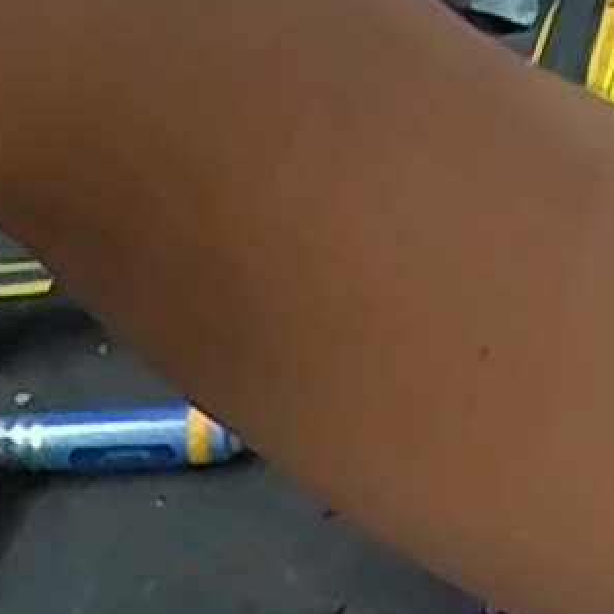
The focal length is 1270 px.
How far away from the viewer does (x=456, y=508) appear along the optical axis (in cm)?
24.4

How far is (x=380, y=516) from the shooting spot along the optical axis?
241 mm

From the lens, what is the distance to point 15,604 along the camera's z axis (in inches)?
14.94

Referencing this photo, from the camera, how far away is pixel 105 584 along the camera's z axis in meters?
0.384

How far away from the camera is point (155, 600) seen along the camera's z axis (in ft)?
1.238

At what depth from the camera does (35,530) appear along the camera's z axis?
39.6cm
